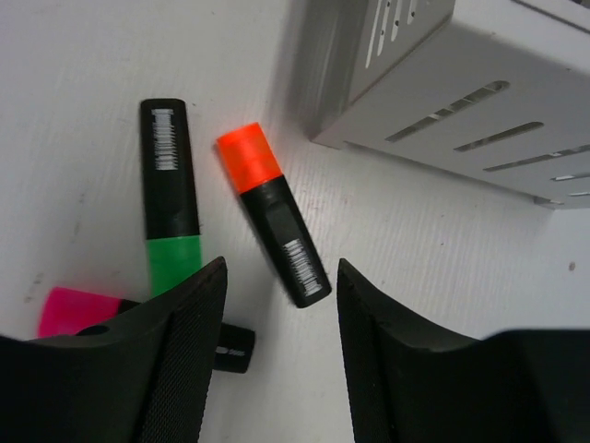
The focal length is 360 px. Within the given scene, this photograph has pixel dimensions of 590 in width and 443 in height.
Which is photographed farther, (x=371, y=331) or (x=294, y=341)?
(x=294, y=341)

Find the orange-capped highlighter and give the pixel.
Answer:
[273, 212]

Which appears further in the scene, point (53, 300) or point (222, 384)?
point (222, 384)

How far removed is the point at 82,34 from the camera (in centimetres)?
18.8

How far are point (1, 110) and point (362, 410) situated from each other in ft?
0.703

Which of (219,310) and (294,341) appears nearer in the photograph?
(219,310)

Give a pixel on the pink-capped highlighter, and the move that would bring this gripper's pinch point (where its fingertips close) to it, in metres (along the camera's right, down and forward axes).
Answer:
(78, 309), offset (-0.099, 0.024, 0.025)

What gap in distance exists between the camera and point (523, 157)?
0.563 feet

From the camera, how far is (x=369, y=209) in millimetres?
224

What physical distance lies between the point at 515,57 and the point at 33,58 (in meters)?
0.216

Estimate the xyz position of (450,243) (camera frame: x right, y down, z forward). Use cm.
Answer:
(10.2, 1.1, 23.8)

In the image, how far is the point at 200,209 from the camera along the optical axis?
0.201 meters

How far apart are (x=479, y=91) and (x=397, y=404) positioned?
11.2 centimetres

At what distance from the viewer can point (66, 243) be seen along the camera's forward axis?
0.608 ft

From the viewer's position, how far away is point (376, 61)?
0.149 metres

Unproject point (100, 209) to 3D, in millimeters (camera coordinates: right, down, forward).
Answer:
(-103, -9, 189)

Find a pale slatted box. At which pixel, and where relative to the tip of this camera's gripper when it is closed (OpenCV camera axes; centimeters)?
(442, 74), offset (5.4, -6.6, -3.3)

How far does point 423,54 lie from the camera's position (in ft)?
0.356

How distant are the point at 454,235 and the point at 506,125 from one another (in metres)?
0.109

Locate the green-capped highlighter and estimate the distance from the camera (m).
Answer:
(171, 198), 0.183 m

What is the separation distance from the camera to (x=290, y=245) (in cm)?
19.8
